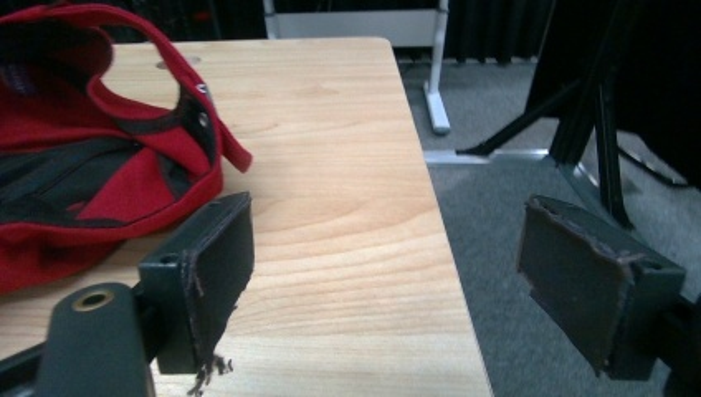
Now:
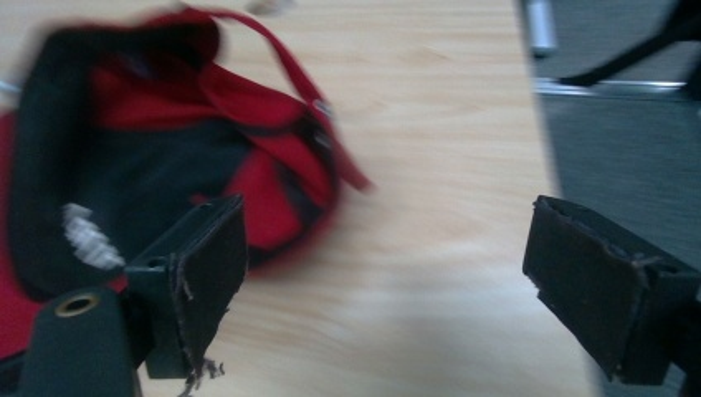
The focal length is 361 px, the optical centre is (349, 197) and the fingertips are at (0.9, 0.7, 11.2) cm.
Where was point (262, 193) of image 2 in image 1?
[142, 185]
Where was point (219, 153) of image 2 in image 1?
[97, 161]
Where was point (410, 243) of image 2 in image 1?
[303, 223]
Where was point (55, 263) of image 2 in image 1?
out of view
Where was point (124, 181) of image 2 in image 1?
out of view
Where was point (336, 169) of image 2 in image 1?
[217, 148]
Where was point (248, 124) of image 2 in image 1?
[131, 118]
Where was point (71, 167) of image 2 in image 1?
out of view
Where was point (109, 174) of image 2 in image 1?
out of view
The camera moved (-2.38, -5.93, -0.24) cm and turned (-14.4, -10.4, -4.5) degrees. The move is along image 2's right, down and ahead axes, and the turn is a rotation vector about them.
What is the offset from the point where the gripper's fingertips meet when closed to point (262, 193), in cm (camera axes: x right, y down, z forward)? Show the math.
Same point in image 1: (142, 185)
Lens distortion: small
With the camera's turn undone = (142, 185) rotated by (14.4, 10.4, 4.5) degrees = (220, 83)
Parallax in y = 83 − 193 = -110 px
Pixels from centre = 83 − 197 = -114 px
Depth = (focal length × move down − pixels from centre × move ahead) / parallax = (361 × (-5.93) − (-114) × (-0.24)) / (-110) = (-2140.73 − 27.36) / (-110) = -2168.09 / (-110) = 19.7 cm
Right of the camera = (x − centre x) × depth / focal length = (262 − 349) × 19.7 / 361 = -4.7 cm
Down from the camera = (y − centre y) × depth / focal length = (193 − 197) × 19.7 / 361 = -0.2 cm
From the fingertips = (right, down, depth) − fingertips = (-4.7, -0.2, 19.7) − (0.9, 0.7, 11.2) = (-5.6, -0.9, 8.5) cm
Between the fingers? no
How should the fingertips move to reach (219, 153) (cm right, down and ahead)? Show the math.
Same point in image 1: (97, 161)
Lens distortion: small
With the camera's turn undone = (97, 161) rotated by (14.4, 10.4, 4.5) degrees = (179, 57)
Parallax in y = 57 − 153 = -96 px
Pixels from centre = 57 − 197 = -140 px
Depth = (focal length × move down − pixels from centre × move ahead) / parallax = (361 × (-5.93) − (-140) × (-0.24)) / (-96) = (-2140.73 − 33.6) / (-96) = -2174.33 / (-96) = 22.6 cm
Right of the camera = (x − centre x) × depth / focal length = (219 − 349) × 22.6 / 361 = -8.1 cm
Down from the camera = (y − centre y) × depth / focal length = (153 − 197) × 22.6 / 361 = -2.8 cm
From the fingertips = (right, down, depth) − fingertips = (-8.1, -2.8, 22.6) − (0.9, 0.7, 11.2) = (-9.0, -3.5, 11.4) cm
Between the fingers? no
